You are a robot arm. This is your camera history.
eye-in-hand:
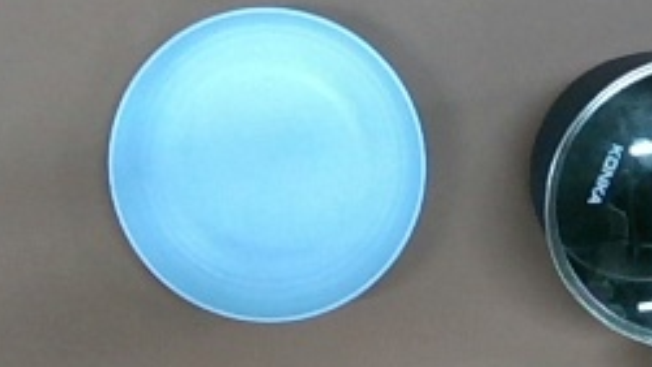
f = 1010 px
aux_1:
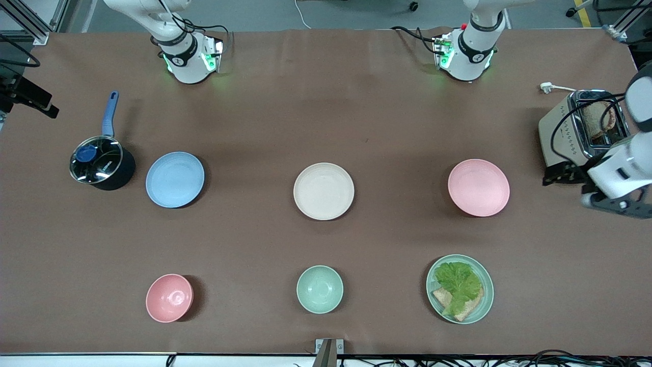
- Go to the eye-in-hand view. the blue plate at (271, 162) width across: 0.202 m
